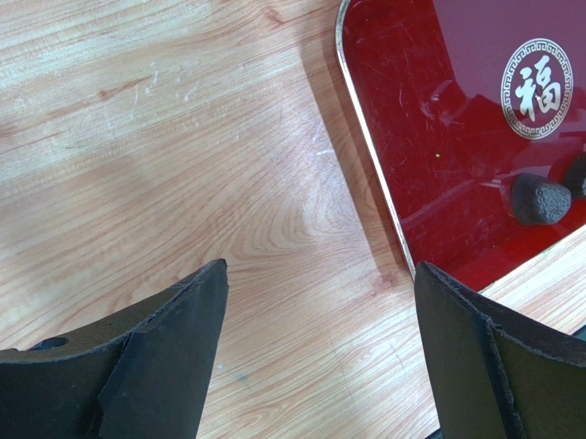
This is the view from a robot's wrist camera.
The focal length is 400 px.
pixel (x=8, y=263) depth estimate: 6.3 inches
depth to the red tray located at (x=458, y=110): 8.0 inches
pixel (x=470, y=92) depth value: 8.0 inches
